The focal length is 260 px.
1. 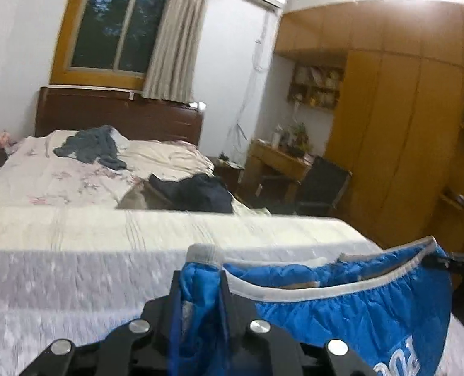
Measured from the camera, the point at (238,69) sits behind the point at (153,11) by 0.63 metres.
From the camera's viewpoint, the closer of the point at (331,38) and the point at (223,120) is the point at (331,38).
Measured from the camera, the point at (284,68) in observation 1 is 3.11 metres away.
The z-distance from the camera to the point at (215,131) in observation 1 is 3.00 metres.
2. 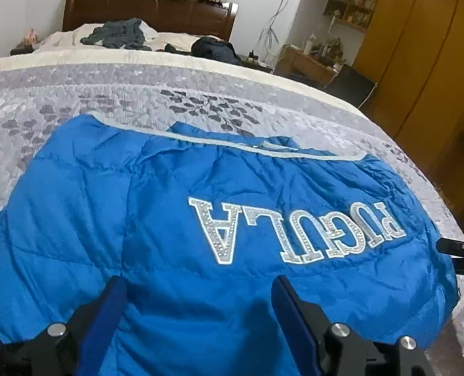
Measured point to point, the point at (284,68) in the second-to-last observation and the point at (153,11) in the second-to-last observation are 1.78 metres apart.
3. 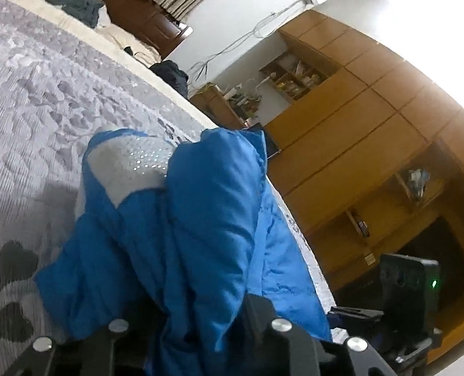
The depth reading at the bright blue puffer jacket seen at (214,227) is 0.09 metres.
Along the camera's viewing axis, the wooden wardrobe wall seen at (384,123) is 1.79 metres out.
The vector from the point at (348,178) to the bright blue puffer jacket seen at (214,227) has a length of 1.96 metres.
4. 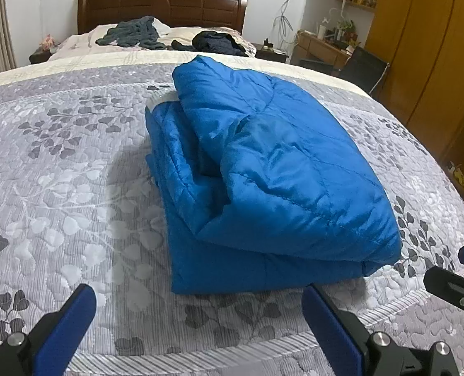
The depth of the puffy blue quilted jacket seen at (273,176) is 0.14 metres.
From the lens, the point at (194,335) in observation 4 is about 0.18 metres away.
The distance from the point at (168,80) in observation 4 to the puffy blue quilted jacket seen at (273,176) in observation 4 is 0.47 metres.
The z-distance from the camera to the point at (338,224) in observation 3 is 1.94 metres.
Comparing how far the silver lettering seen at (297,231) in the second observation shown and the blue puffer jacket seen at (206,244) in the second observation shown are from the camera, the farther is the silver lettering.
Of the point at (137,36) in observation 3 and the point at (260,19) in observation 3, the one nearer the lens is the point at (137,36) in observation 3.
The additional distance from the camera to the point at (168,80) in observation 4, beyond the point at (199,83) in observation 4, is 0.30 metres.
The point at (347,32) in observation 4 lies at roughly 2.53 metres from the camera.
